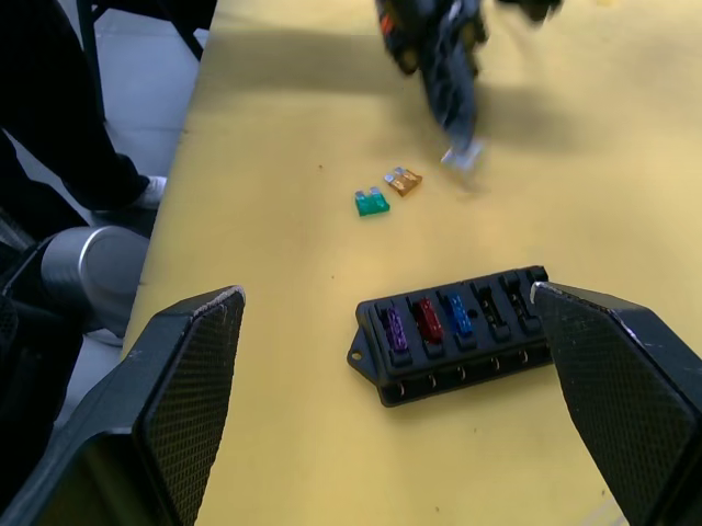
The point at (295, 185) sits 25.9 cm from the camera.
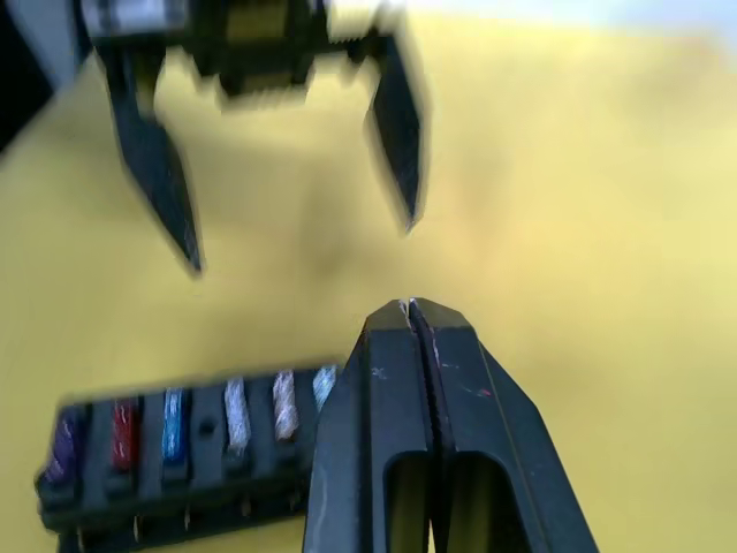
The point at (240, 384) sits 14.0 cm from the camera.
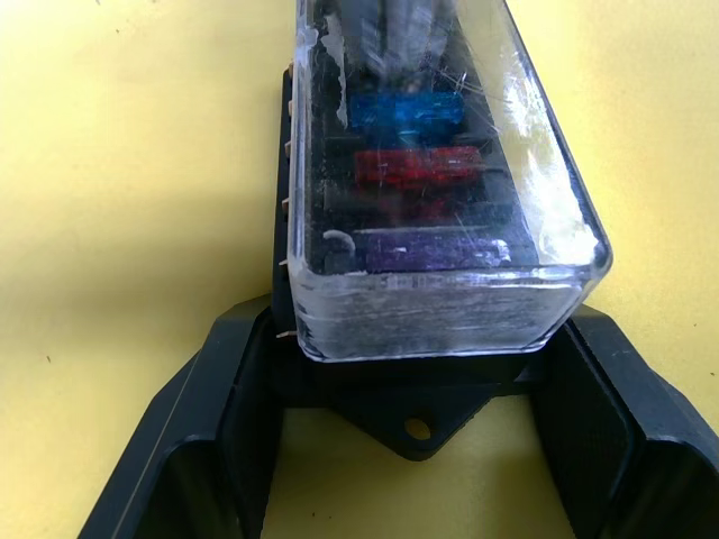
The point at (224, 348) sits 6.8 cm from the camera.
